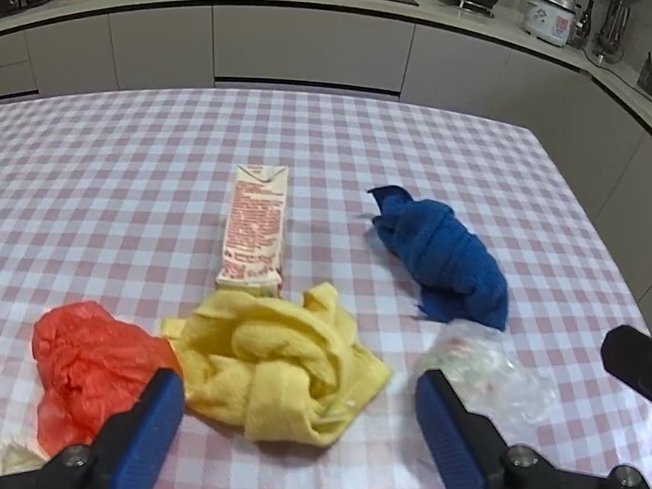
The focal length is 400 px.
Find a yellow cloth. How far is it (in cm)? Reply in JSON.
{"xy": [275, 367], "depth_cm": 18.4}
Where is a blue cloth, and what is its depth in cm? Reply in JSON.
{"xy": [462, 281], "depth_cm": 24.6}
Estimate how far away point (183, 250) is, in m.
0.286
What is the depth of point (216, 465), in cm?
19.0
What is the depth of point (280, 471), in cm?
19.1
